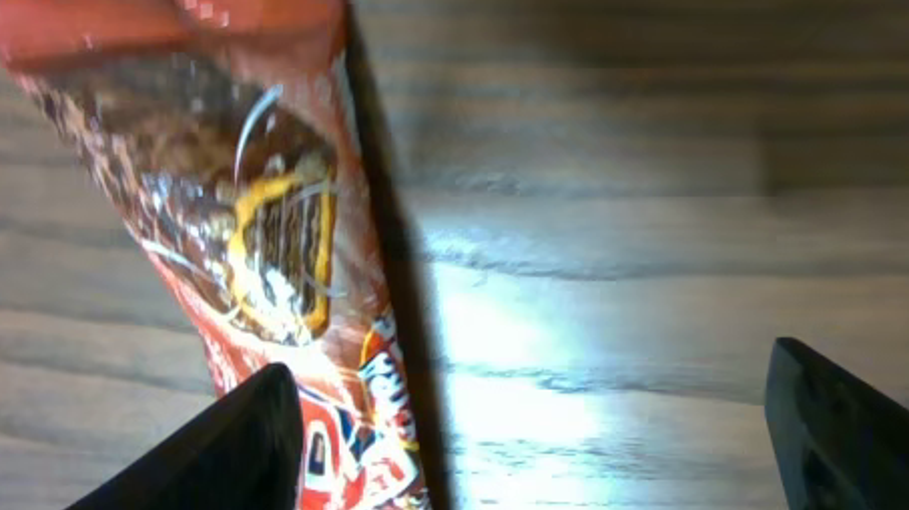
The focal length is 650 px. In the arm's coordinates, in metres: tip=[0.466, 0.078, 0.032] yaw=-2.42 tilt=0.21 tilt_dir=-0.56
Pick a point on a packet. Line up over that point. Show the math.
Packet: at (183, 79)
Going straight down, the gripper lands at: (524, 302)
Gap right in the picture ≈ -0.054 m
Gap up in the picture ≈ 0.046 m
Picture right, in the arm's axes = (cos(yaw), sin(yaw)) = (cos(-2.42), sin(-2.42)) = (-0.751, -0.661)
Picture up, in the arm's axes = (-sin(yaw), cos(yaw)) = (0.661, -0.751)
Move = gap right × picture right + gap up × picture up = -0.054 × (-0.751, -0.661) + 0.046 × (0.661, -0.751) = (0.071, 0.001) m
New position = tip + move = (0.466, 0.078) + (0.071, 0.001) = (0.537, 0.079) m
Distance to move = √(0.071² + 0.001²) = 0.071 m
Lined up before moving (within 0.02 m)? 0.071 ≥ 0.02, so no
